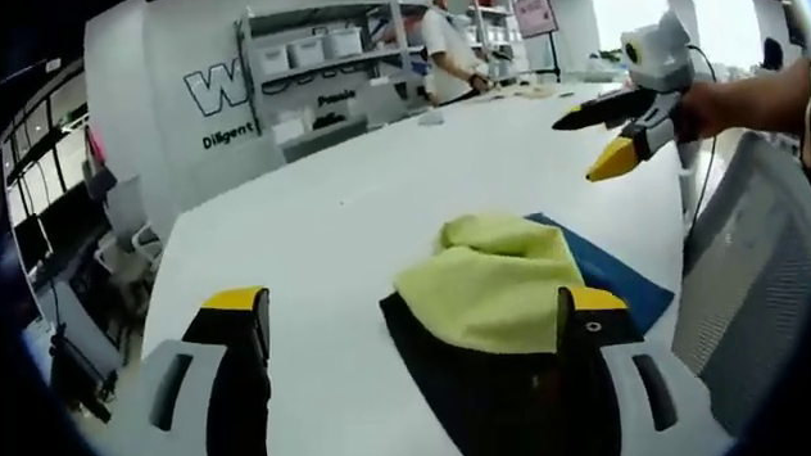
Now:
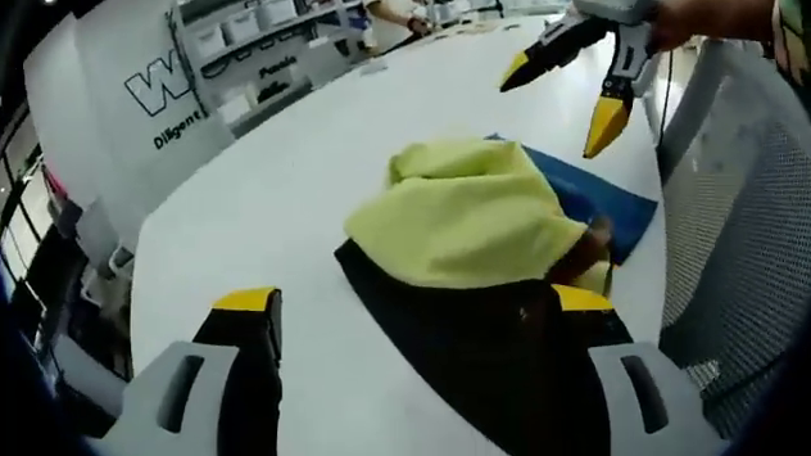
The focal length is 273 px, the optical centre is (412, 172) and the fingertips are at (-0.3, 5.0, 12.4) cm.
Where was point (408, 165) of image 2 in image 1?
[458, 234]
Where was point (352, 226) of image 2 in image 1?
[400, 282]
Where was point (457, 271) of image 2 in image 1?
[489, 337]
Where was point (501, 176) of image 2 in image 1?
[539, 261]
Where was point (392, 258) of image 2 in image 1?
[433, 318]
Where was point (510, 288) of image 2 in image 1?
[532, 357]
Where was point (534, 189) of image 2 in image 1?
[566, 276]
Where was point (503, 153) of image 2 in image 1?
[545, 238]
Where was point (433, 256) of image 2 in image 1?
[469, 322]
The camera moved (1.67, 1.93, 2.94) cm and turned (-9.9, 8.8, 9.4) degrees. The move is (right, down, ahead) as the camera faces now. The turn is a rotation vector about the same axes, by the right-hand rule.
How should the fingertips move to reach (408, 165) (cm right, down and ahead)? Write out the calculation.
Match in image 1: (458, 234)
Lens distortion: too large to triangulate
Depth by eye ≈ 30.9 cm
Right of the camera = (x − centre x) × depth ÷ focal length = (408 − 412) × 30.9 ÷ 273 = -0.5 cm
Down from the camera = (y − centre y) × depth ÷ focal length = (165 − 172) × 30.9 ÷ 273 = -0.8 cm
From the fingertips = (right, down, depth) − fingertips = (-0.5, -0.8, 30.9) − (-0.3, 5.0, 12.4) = (-0.2, -5.8, 18.5) cm
Would closing now pinch that exact spot? no
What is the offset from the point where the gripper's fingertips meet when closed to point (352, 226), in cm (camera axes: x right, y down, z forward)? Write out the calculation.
Match in image 1: (400, 282)
Lens distortion: too large to triangulate
Depth by eye ≈ 23.8 cm
Right of the camera ≈ -5.5 cm
Down from the camera ≈ 4.9 cm
From the fingertips = (right, down, depth) − fingertips = (-5.5, 4.9, 23.8) − (-0.3, 5.0, 12.4) = (-5.2, -0.1, 11.4) cm
Would closing now pinch that exact spot? no
